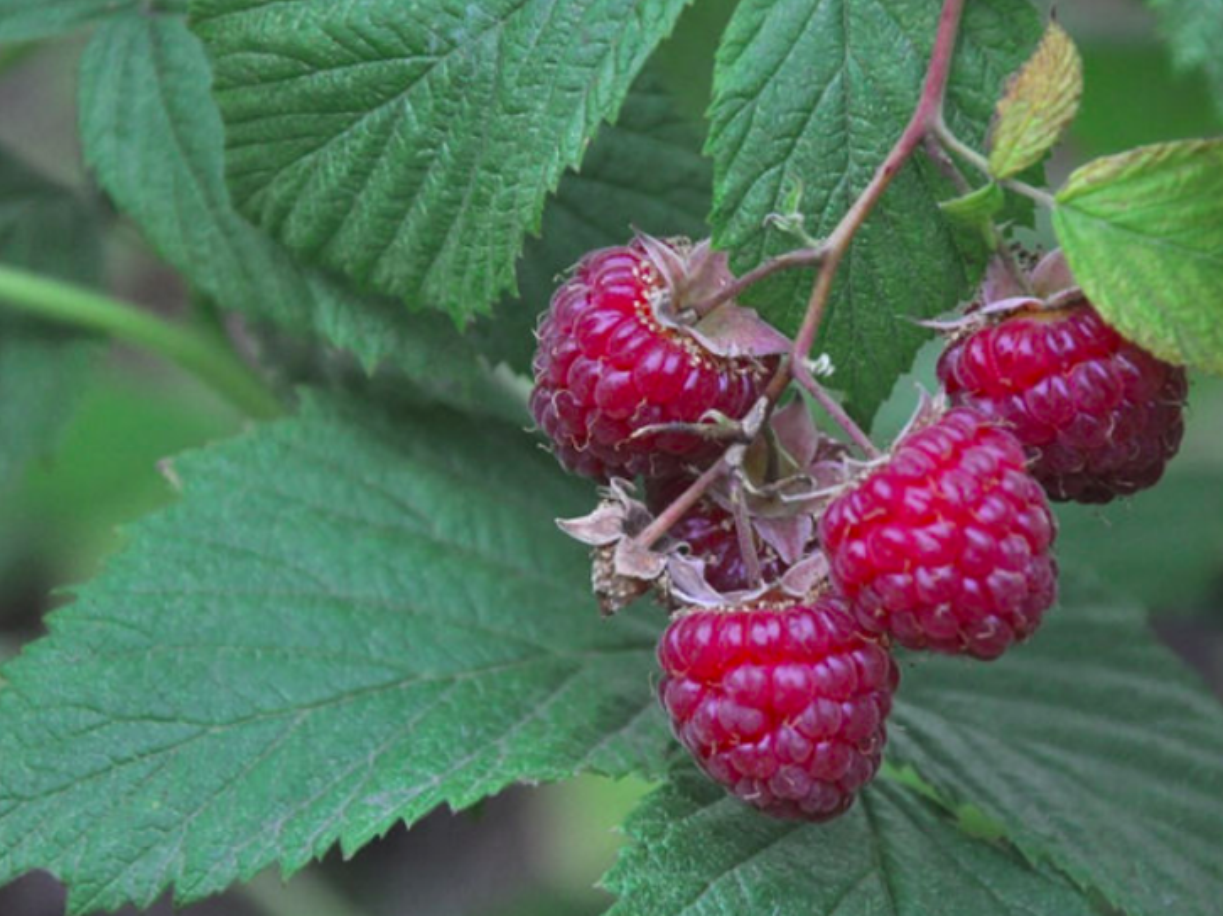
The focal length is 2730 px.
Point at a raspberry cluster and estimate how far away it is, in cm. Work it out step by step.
Pixel: (815, 511)
Edge pixels: (567, 522), (1159, 471)
Span in the image = √((1159 − 567)² + (522 − 471)²) = 594 px
Physical span ≈ 4.7 cm
Distance = focal length × physical span ÷ span in the image = 2730 × 4.7 ÷ 594 = 21.6 cm
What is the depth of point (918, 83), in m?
0.226
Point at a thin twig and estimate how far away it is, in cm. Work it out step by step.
Pixel: (761, 274)
Edge pixels: (694, 309), (820, 247)
Span in the image = √((820 − 694)² + (309 − 247)²) = 140 px
Physical span ≈ 1.1 cm
Distance = focal length × physical span ÷ span in the image = 2730 × 1.1 ÷ 140 = 21.5 cm
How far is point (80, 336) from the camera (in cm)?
30.1
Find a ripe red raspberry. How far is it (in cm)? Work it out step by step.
Pixel: (947, 540)
Edge pixels: (943, 650), (952, 410)
Span in the image = √((952 − 943)² + (650 − 410)²) = 240 px
Physical span ≈ 1.8 cm
Distance = focal length × physical span ÷ span in the image = 2730 × 1.8 ÷ 240 = 20.5 cm
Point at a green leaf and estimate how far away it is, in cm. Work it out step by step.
Pixel: (206, 230)
Edge pixels: (85, 64), (496, 409)
Span in the image = √((496 − 85)² + (409 − 64)²) = 537 px
Physical span ≈ 5.2 cm
Distance = focal length × physical span ÷ span in the image = 2730 × 5.2 ÷ 537 = 26.4 cm
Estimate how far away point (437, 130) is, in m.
0.232
